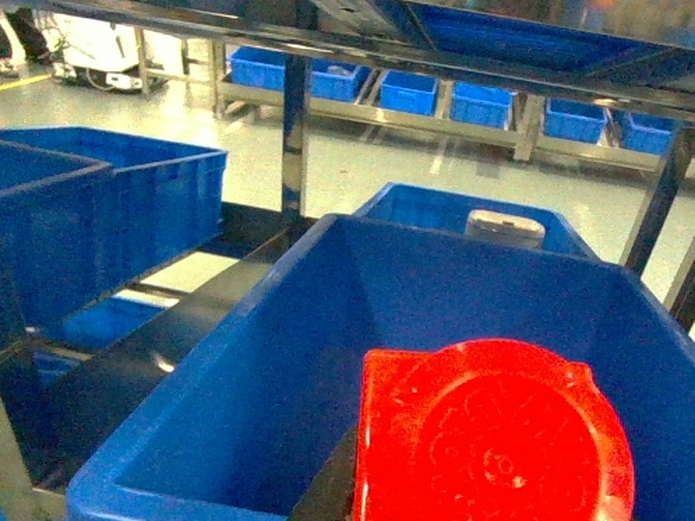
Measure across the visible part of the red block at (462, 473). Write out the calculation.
True span ≈ 3.3 cm
Edge pixels: (357, 466), (634, 486)
Span in pixels = sqrt((634 - 357)^2 + (486 - 466)^2) = 278 px
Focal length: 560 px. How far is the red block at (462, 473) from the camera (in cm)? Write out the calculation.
Distance = focal length * true span / span in pixels = 560 * 3.3 / 278 = 6.6 cm
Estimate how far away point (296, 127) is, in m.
0.989
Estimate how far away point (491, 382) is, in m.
0.068
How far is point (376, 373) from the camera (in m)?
0.075
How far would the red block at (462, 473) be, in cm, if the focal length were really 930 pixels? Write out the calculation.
Distance = focal length * true span / span in pixels = 930 * 3.3 / 278 = 11.0 cm
